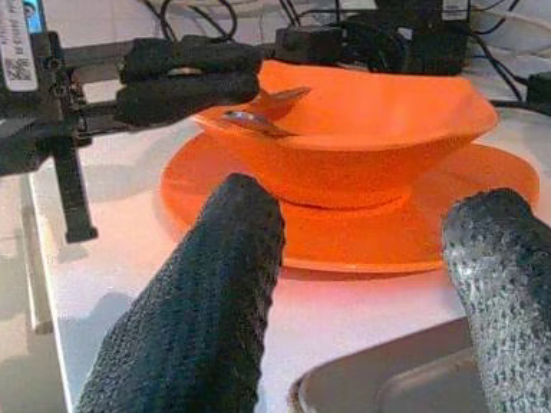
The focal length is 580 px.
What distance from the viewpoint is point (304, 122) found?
401mm

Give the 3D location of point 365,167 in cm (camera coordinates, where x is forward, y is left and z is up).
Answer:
(28.1, -4.4, 2.0)

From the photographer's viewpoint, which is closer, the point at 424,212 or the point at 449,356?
the point at 449,356

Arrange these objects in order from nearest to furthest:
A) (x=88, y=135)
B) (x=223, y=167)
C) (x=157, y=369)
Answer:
(x=157, y=369)
(x=88, y=135)
(x=223, y=167)

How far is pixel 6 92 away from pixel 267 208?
0.102 metres

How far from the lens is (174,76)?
0.819 feet

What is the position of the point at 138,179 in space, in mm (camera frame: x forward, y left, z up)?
(389, 90, 18)

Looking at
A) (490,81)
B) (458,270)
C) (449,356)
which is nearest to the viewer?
(458,270)

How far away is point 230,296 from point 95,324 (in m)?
0.189

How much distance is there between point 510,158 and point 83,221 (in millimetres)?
279

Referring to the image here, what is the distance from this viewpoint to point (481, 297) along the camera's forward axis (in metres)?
0.084

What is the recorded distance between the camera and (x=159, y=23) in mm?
755

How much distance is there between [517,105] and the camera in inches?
21.10

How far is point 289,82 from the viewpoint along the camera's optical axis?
1.376 feet

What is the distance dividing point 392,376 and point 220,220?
5.64 inches

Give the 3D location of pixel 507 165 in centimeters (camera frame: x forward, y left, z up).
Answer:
(37.3, -15.6, 2.7)

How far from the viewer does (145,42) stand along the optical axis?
248 mm

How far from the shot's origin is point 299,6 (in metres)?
0.808

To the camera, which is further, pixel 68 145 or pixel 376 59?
pixel 376 59

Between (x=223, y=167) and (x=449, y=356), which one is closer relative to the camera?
(x=449, y=356)

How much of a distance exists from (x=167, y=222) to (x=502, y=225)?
263 mm

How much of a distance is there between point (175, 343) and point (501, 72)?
650 millimetres

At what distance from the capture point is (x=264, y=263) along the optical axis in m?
0.088
